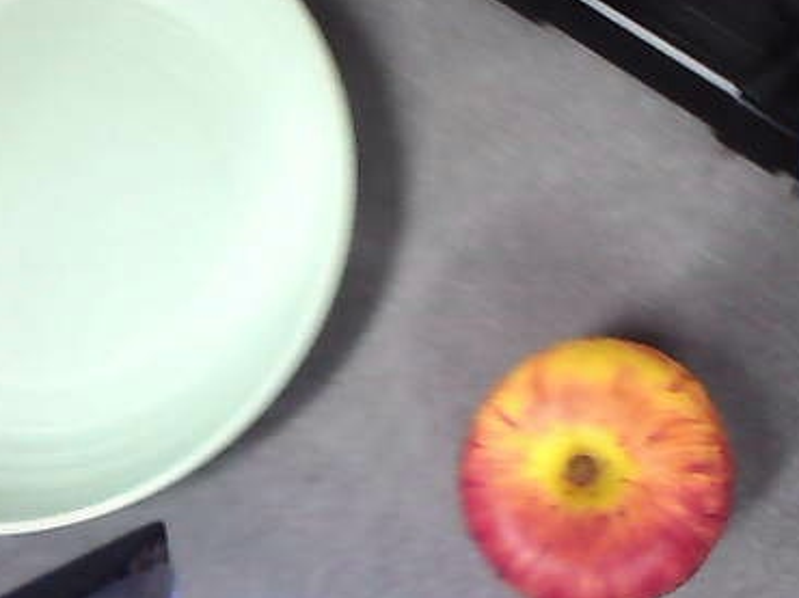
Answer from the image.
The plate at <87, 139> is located 24.6 centimetres from the end effector's fingertips.
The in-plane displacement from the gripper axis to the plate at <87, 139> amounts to 13.8 centimetres to the left and 2.6 centimetres up.
